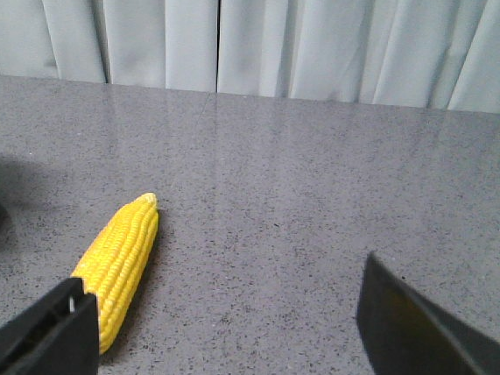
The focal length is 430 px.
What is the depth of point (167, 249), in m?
0.414
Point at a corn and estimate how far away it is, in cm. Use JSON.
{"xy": [113, 262], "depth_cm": 33.3}
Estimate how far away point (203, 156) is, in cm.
56.7
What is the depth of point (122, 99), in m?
0.718
